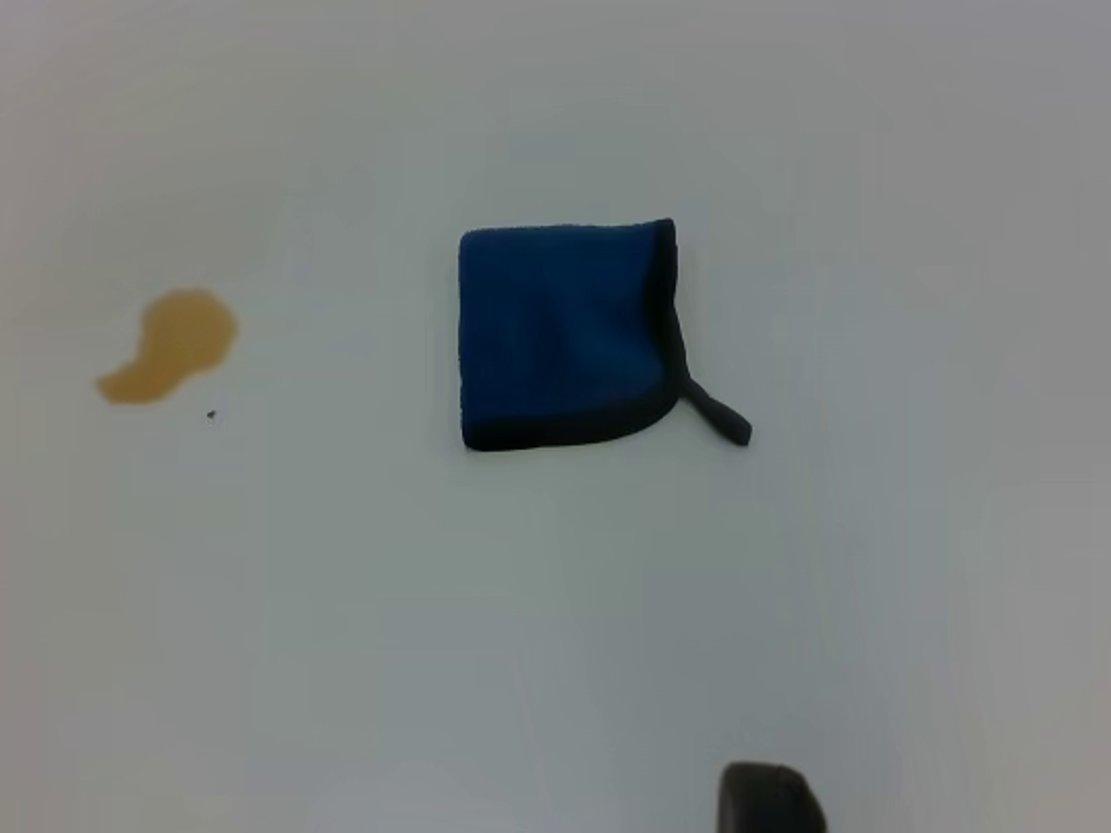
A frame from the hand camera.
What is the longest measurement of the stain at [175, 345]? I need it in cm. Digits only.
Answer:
7.5
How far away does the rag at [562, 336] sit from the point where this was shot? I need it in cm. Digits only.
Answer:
59.5
